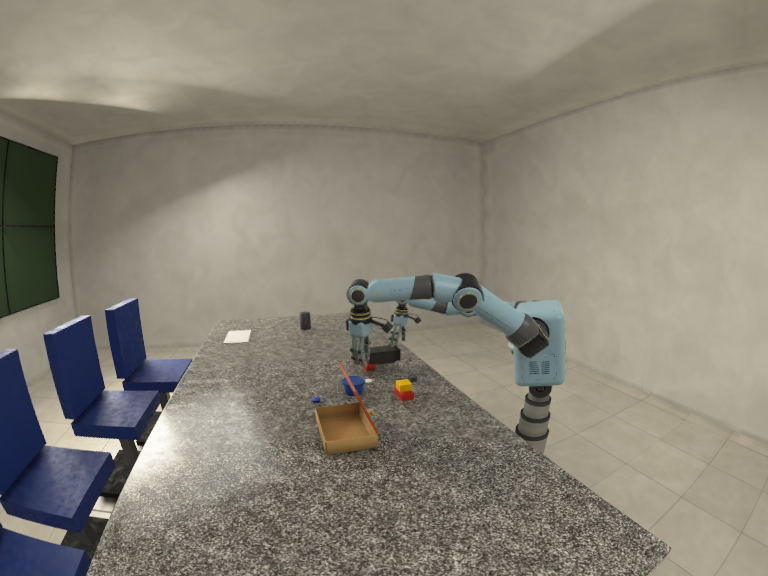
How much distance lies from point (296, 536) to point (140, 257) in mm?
4516

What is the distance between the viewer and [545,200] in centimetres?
387.7

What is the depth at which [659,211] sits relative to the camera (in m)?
2.36

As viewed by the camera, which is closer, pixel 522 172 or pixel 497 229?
pixel 522 172

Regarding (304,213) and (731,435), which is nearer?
(731,435)

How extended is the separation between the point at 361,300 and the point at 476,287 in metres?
0.33

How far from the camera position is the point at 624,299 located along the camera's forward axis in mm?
2848

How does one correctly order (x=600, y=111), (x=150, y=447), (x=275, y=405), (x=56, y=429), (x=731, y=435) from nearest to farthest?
(x=150, y=447)
(x=275, y=405)
(x=731, y=435)
(x=56, y=429)
(x=600, y=111)

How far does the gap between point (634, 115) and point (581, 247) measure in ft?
5.27

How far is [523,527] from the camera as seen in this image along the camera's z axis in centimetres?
58.1

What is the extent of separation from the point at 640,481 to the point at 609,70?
10.582 feet

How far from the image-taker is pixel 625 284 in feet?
9.28

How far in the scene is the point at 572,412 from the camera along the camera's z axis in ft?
8.01

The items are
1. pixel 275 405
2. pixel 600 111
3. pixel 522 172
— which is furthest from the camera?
pixel 522 172

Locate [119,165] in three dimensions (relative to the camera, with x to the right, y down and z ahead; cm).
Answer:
(-361.7, -167.5, 343.3)

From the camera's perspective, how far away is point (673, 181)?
85.15 inches

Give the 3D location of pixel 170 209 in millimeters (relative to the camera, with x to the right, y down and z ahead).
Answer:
(-2824, -1038, 3790)

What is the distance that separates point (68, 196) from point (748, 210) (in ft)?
24.75

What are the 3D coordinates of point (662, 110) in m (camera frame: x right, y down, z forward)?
(2.596, -1.655, 2.092)

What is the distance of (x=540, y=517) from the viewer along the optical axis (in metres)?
0.60

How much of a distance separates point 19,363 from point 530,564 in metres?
1.95

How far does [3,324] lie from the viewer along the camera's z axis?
1.89 meters

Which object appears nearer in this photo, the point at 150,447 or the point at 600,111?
the point at 150,447
